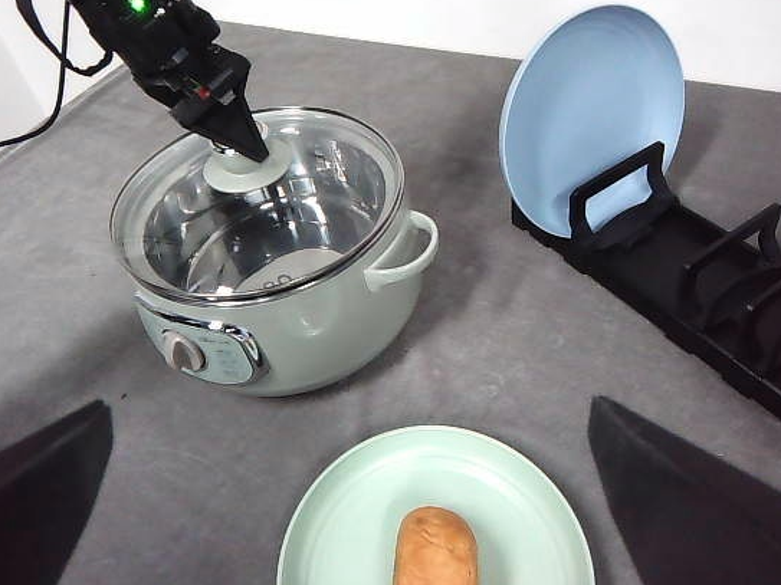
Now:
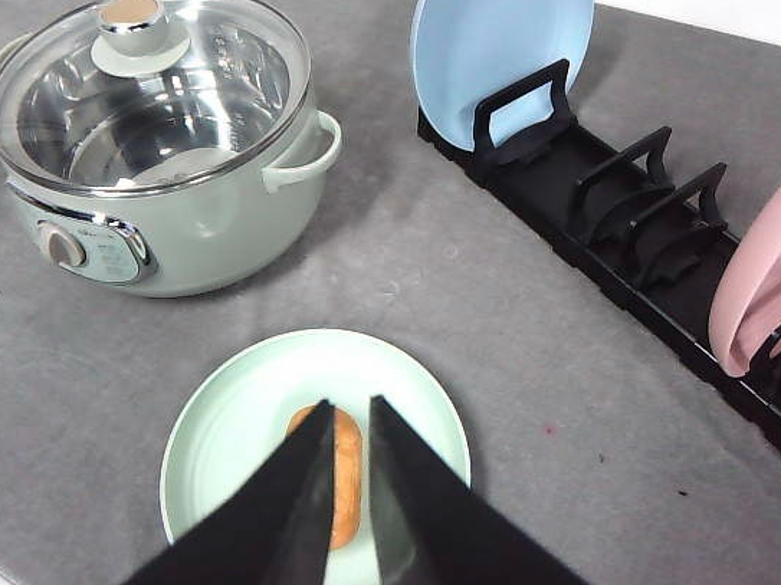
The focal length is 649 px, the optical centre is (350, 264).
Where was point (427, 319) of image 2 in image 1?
[536, 413]
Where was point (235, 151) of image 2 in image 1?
[336, 252]
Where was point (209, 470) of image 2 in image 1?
[323, 573]
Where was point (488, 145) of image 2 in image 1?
[586, 231]
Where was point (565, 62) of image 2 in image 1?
[660, 145]
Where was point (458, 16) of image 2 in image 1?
[545, 111]
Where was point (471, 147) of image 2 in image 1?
[568, 234]
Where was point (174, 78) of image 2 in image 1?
[278, 188]
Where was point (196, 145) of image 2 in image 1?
[299, 247]
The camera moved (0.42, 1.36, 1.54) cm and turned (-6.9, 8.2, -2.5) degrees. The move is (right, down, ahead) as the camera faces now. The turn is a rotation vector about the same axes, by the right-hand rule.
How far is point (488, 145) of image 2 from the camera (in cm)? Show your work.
Match in image 1: (586, 231)
Lens distortion: small
Without the rotation = (586, 231) rotated by (6.9, -8.2, 2.5) degrees = (490, 163)
Parallax in y = 163 - 145 = 18 px
Pixels from centre = 163 - 264 = -101 px
Depth = (focal length × move down - pixels from centre × move ahead) / parallax = (649 × 1.36 - (-101) × 1.54) / 18 = (882.64 - (-155.54)) / 18 = 1038.18 / 18 = 57.7 cm
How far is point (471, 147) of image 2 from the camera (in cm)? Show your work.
Match in image 1: (568, 234)
Lens distortion: small
Without the rotation = (568, 234) rotated by (6.9, -8.2, 2.5) degrees = (473, 165)
Parallax in y = 165 - 147 = 18 px
Pixels from centre = 165 - 264 = -99 px
Depth = (focal length × move down - pixels from centre × move ahead) / parallax = (649 × 1.36 - (-99) × 1.54) / 18 = (882.64 - (-152.46)) / 18 = 1035.1 / 18 = 57.5 cm
